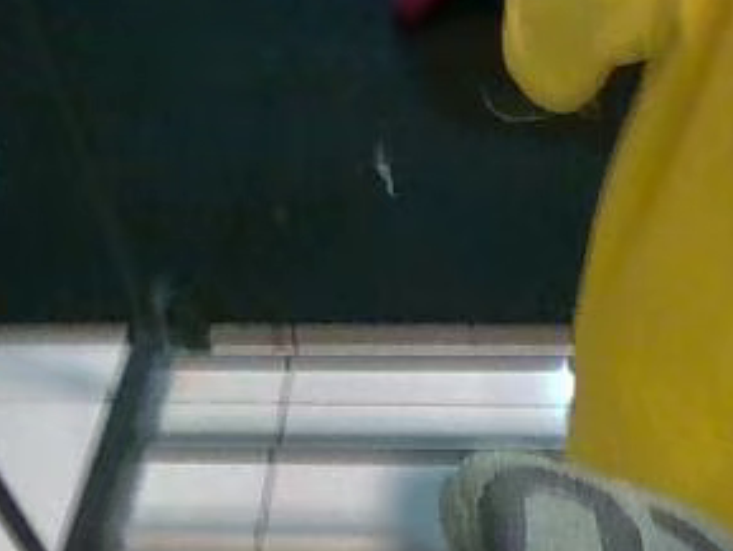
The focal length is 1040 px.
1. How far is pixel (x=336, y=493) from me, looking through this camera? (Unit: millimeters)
It's roughly 991 millimeters from the lens.
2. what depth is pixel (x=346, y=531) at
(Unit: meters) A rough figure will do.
Roughly 0.96 meters from the viewpoint.
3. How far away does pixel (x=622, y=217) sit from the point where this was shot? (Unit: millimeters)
I'd say 544 millimeters.
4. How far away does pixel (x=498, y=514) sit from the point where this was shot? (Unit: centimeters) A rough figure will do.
Roughly 11 centimeters from the viewpoint.
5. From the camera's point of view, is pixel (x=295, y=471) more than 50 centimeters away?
Yes
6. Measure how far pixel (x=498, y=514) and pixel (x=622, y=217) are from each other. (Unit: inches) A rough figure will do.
Best guess: 18 inches.
